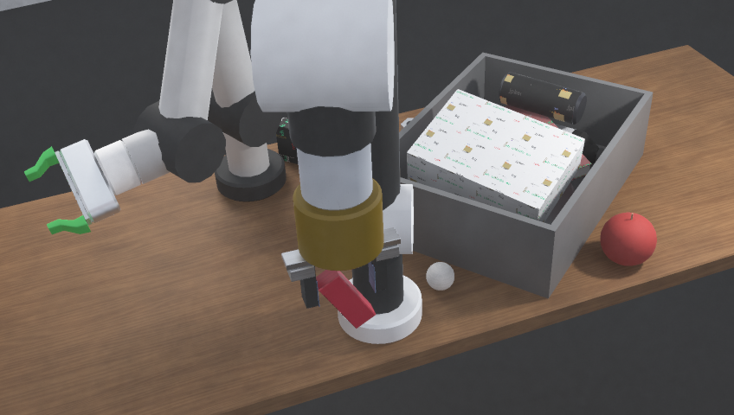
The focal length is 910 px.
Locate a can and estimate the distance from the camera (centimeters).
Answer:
(543, 98), 144.4 centimeters

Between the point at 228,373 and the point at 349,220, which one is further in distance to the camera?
the point at 228,373

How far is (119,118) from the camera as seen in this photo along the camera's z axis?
3275 millimetres

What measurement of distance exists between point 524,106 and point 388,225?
18.65 inches

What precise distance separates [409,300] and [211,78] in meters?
0.410

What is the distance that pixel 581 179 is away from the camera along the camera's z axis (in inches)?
57.74

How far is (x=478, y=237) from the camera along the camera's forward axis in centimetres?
126.3

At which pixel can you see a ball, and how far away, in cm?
(440, 276), 125.3 cm

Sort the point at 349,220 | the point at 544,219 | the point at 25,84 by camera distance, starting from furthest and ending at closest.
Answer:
the point at 25,84, the point at 544,219, the point at 349,220

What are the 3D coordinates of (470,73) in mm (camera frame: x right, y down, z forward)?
(175, -226, 1534)

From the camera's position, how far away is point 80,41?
148.89 inches

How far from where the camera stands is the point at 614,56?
3460 mm

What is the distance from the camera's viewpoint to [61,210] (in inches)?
58.02

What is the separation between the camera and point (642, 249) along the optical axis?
1.258 meters

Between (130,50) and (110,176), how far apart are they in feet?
8.649

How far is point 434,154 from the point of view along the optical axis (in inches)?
51.56

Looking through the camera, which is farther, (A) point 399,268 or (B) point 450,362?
(B) point 450,362

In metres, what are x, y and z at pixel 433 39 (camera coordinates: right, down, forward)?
(0.266, -0.676, 3.645)

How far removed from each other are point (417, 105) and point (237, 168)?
1.860m
